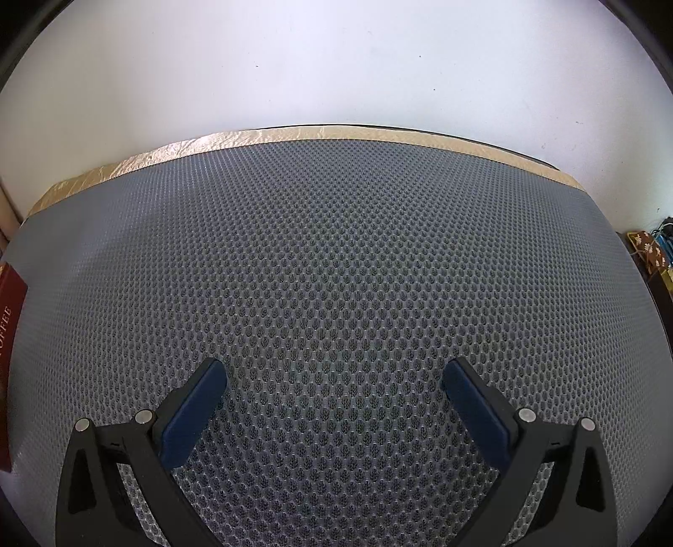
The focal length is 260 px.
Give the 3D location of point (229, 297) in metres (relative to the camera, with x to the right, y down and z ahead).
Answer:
(-0.056, 0.008, 0.128)

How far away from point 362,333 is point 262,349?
47mm

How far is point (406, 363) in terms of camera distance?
0.360ft

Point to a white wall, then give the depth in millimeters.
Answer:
(337, 63), 235 millimeters

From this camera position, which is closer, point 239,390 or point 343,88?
point 239,390

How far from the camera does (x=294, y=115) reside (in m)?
0.288

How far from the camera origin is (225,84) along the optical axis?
248 millimetres

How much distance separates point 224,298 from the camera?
12.8cm

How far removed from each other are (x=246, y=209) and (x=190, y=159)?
0.131 metres

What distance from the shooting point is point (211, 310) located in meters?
0.125

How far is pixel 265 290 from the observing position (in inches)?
5.13

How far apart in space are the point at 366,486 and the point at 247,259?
129mm

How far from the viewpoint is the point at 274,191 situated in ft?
0.583

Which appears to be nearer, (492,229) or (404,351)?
(404,351)

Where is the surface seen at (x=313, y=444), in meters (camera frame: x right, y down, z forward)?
(-0.009, 0.065, 0.089)

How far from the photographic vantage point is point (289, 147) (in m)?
0.217

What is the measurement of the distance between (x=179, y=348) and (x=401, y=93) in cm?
35.3

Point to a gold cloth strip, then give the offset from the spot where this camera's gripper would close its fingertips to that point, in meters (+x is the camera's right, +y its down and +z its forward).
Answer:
(269, 137), offset (-0.070, -0.187, 0.104)

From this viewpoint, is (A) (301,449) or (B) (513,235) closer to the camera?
(A) (301,449)
